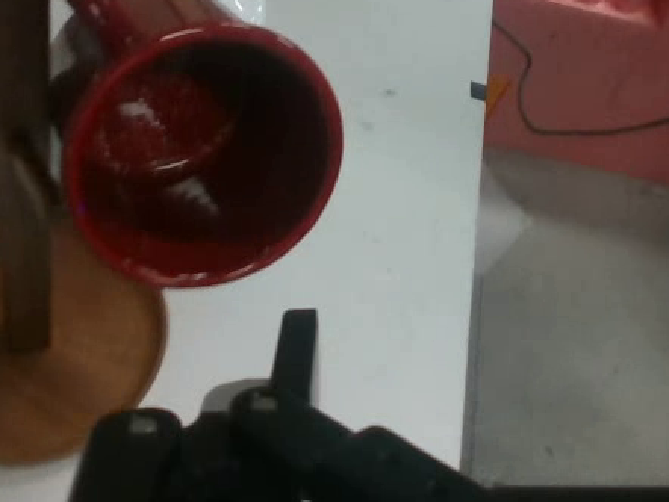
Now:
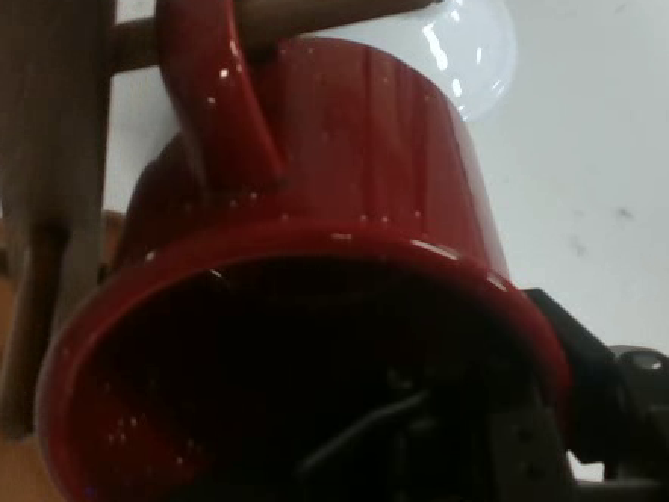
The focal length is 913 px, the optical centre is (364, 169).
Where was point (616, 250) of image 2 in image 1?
[394, 121]
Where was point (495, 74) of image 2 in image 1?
[255, 11]
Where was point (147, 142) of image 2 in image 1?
hidden
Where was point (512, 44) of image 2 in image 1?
out of view
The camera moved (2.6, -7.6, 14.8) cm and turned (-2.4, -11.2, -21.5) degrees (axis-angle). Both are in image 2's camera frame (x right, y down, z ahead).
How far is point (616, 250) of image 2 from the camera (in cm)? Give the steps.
Match in image 1: (394, 121)
Lens distortion: small
Corrected for the turn = (394, 121) rotated by (2.4, 11.2, 21.5) degrees = (596, 130)
Disparity in y = 130 - 250 = -120 px
Pixels from centre = 130 - 169 = -39 px
Depth = (focal length * move down - pixels from centre * move ahead) / disparity = (913 * (-7.6) - (-39) * 14.8) / (-120) = (-6938.8 - (-577.2)) / (-120) = -6361.6 / (-120) = 53.0 cm
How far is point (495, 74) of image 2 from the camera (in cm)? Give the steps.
Match in image 1: (255, 11)
Lens distortion: small
Corrected for the turn = (255, 11) rotated by (2.4, 11.2, 21.5) degrees = (503, -24)
Disparity in y = -24 - 74 = -98 px
Pixels from centre = -24 - 169 = -193 px
Depth = (focal length * move down - pixels from centre * move ahead) / disparity = (913 * (-7.6) - (-193) * 14.8) / (-98) = (-6938.8 - (-2856.4)) / (-98) = -4082.4 / (-98) = 41.7 cm
